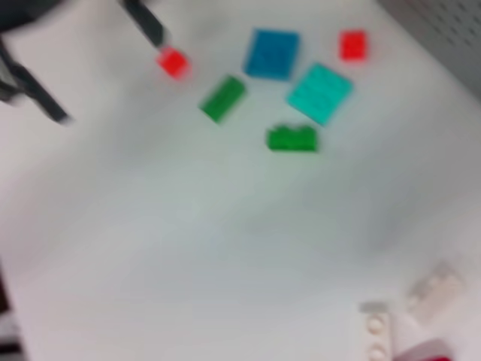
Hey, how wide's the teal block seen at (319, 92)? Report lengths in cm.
approx. 3.0 cm

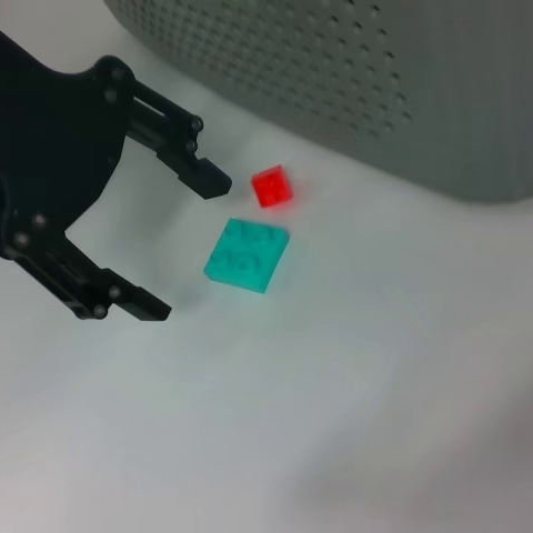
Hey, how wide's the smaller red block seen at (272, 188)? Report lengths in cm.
approx. 1.7 cm

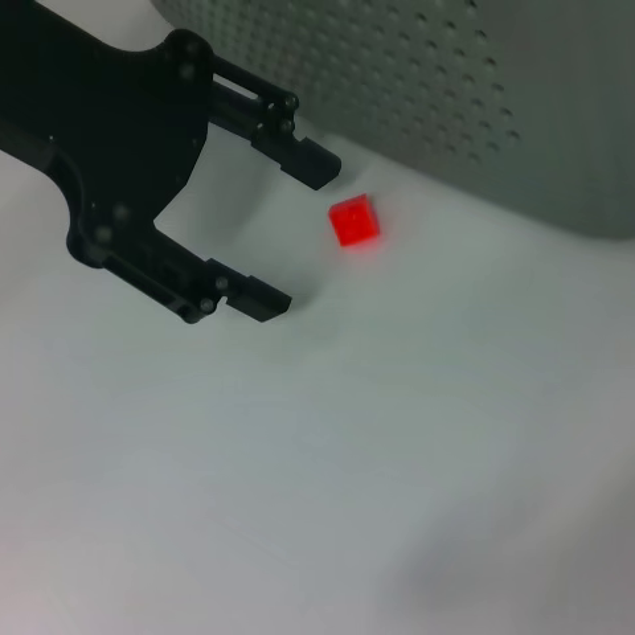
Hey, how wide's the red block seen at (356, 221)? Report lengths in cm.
approx. 1.6 cm

